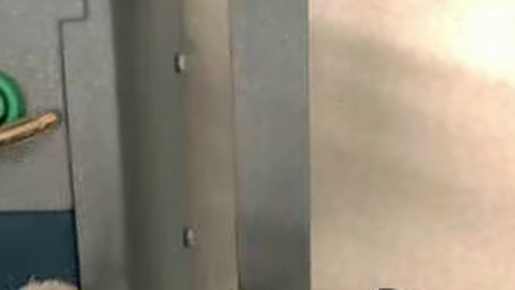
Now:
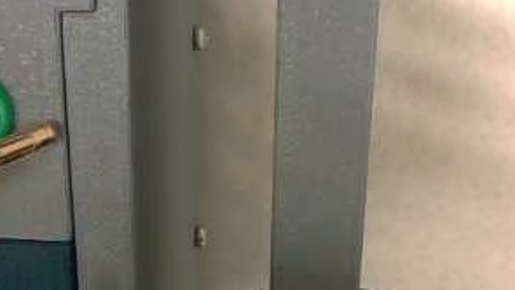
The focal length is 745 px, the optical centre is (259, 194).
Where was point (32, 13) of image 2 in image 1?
[38, 23]
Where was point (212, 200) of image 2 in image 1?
[197, 207]
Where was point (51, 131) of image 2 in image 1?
[54, 117]
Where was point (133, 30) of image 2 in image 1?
[117, 34]
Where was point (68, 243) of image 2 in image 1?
[69, 212]
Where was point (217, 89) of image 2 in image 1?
[198, 109]
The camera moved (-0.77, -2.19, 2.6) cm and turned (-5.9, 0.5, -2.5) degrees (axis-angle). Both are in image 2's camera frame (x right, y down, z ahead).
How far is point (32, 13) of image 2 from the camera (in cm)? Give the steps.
In image 1: (38, 23)
Lens distortion: small
Corrected for the turn = (38, 23) rotated by (5.9, -0.5, 2.5) degrees = (34, -71)
Disparity in y = -71 − 13 = -84 px
Pixels from centre = -71 − 194 = -265 px
Depth = (focal length × move down − pixels from centre × move ahead) ÷ disparity = (745 × (-2.19) − (-265) × 2.6) ÷ (-84) = (-1631.55 − (-689)) ÷ (-84) = -942.55 ÷ (-84) = 11.2 cm
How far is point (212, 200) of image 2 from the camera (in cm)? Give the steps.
In image 1: (197, 207)
Lens distortion: small
Corrected for the turn = (197, 207) rotated by (5.9, -0.5, 2.5) degrees = (191, 127)
Disparity in y = 127 − 200 = -73 px
Pixels from centre = 127 − 194 = -67 px
Depth = (focal length × move down − pixels from centre × move ahead) ÷ disparity = (745 × (-2.19) − (-67) × 2.6) ÷ (-73) = (-1631.55 − (-174.2)) ÷ (-73) = -1457.35 ÷ (-73) = 20.0 cm
